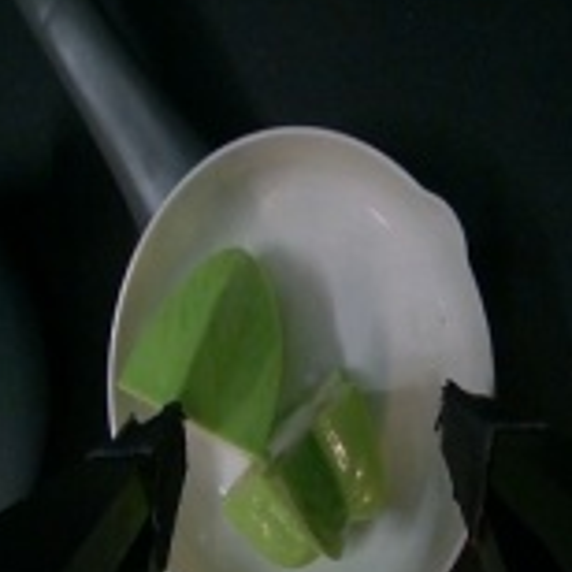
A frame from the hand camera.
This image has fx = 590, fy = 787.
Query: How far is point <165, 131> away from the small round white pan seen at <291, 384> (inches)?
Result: 2.9 in
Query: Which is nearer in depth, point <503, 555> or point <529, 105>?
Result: point <503, 555>
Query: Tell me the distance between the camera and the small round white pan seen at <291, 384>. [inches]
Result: 7.5 in
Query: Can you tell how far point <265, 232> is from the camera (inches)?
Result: 7.5 in
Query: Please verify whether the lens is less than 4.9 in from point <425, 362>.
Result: no
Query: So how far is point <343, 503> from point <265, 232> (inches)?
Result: 2.7 in
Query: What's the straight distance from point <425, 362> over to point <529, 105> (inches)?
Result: 2.6 in
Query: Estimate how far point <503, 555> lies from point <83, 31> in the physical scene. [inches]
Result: 6.5 in
